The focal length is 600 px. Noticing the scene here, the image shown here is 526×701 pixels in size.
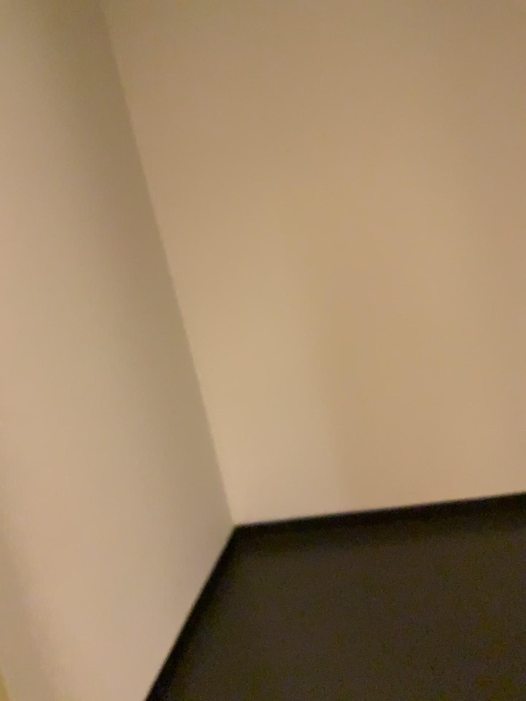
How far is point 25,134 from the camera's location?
209 centimetres

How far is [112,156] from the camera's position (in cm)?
281

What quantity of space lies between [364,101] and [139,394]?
5.67 ft

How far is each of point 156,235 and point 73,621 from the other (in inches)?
75.4

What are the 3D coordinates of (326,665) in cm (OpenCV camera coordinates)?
(24, 118, 219)

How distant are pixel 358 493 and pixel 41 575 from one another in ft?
6.21

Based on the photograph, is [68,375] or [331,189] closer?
[68,375]

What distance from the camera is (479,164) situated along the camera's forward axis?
2.79 meters

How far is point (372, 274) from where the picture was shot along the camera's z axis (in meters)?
2.98

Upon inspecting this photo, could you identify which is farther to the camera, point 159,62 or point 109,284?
point 159,62

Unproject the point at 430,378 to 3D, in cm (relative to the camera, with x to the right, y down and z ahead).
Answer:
(85, 18, 302)

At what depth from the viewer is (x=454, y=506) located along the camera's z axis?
311 centimetres

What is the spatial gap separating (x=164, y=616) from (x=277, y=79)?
2479 mm

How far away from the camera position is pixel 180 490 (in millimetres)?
2848

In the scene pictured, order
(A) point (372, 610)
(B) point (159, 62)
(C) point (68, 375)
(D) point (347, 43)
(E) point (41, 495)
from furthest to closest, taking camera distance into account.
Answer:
1. (B) point (159, 62)
2. (D) point (347, 43)
3. (A) point (372, 610)
4. (C) point (68, 375)
5. (E) point (41, 495)

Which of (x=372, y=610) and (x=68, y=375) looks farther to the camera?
(x=372, y=610)

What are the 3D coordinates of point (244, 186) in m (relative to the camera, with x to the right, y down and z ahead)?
(-0.09, -0.80, 3.03)

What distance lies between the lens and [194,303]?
3191mm

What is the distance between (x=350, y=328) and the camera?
3.05 m

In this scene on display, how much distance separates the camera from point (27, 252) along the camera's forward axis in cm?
199

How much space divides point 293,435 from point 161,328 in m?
0.92

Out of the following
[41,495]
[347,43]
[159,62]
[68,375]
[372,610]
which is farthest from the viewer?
[159,62]

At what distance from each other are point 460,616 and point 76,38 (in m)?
2.91
